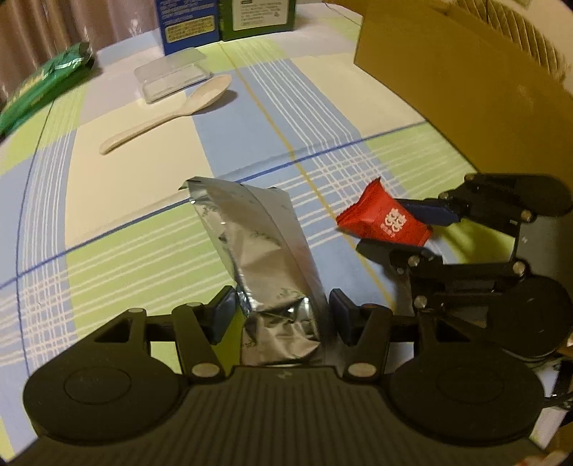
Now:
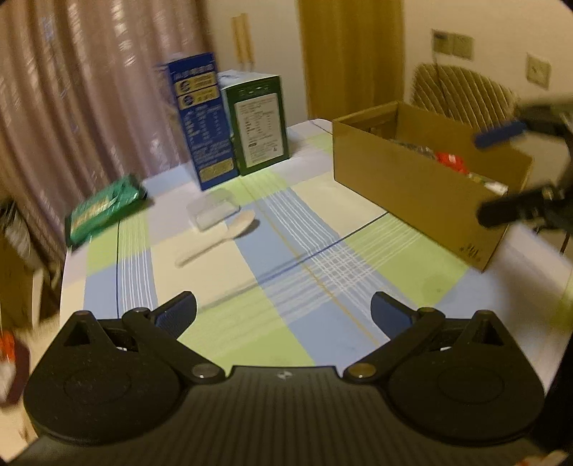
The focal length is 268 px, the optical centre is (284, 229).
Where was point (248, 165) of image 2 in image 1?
[235, 27]
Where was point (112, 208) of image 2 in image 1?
[46, 82]
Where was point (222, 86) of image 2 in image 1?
out of view
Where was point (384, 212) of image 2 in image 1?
[422, 119]
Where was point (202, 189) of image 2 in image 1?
[166, 53]
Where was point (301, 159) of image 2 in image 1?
[310, 34]
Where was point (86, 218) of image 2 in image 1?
[17, 97]
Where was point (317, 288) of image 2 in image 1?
[318, 210]
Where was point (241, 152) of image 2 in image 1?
[230, 9]
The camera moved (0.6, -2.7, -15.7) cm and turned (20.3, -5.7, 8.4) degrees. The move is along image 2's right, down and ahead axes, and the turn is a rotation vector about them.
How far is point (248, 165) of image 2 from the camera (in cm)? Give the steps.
Match in image 1: (235, 27)
Lens distortion: too large to triangulate
Depth by eye: about 56.9 cm
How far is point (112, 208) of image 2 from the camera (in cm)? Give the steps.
Match in image 1: (46, 82)
Lens distortion: too large to triangulate
Depth by eye: about 47.8 cm
